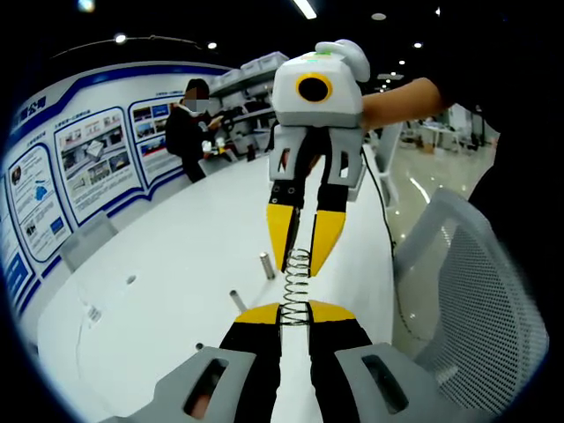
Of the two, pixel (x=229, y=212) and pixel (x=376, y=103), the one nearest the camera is pixel (x=376, y=103).
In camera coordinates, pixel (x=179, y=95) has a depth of 1936 millimeters.
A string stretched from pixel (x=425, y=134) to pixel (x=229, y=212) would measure 5216 millimeters.
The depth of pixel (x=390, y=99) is 207 millimeters.
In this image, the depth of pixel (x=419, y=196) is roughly 1959 millimeters.
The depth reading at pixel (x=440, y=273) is 215 millimeters.
